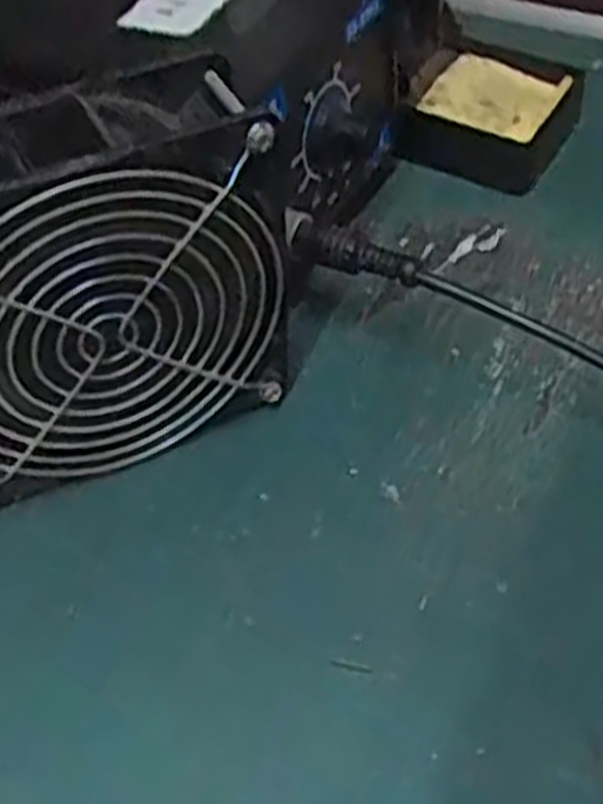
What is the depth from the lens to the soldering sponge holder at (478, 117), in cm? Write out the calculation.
Edge pixels: (424, 92), (568, 139)
Real size across the view: about 6.9 cm
Apparent size = sqrt((568 - 424)^2 + (139 - 92)^2) = 151 px
Focal length: about 1020 px
Depth = focal length * real size / apparent size = 1020 * 6.9 / 151 = 46.6 cm
